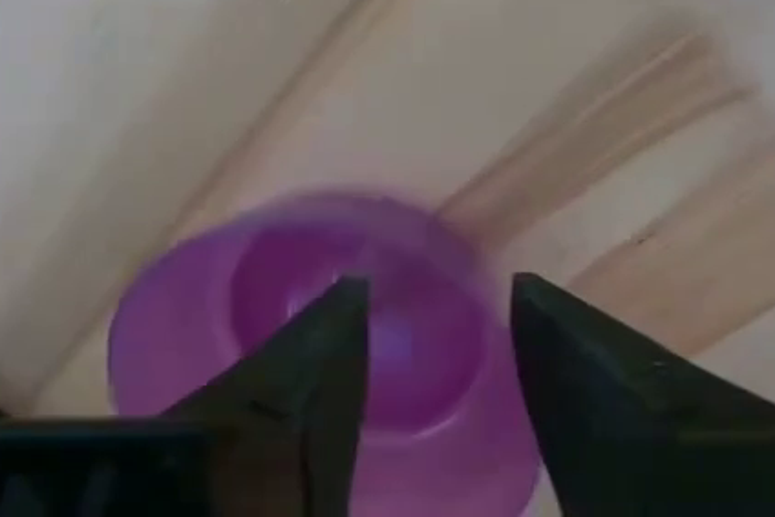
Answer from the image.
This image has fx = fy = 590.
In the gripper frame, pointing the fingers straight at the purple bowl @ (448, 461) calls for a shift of 1.0 cm to the right and 9.7 cm down.
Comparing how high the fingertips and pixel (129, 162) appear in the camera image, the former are lower.
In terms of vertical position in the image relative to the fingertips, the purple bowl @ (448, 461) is further down.
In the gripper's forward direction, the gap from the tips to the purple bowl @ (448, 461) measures 6.0 cm.
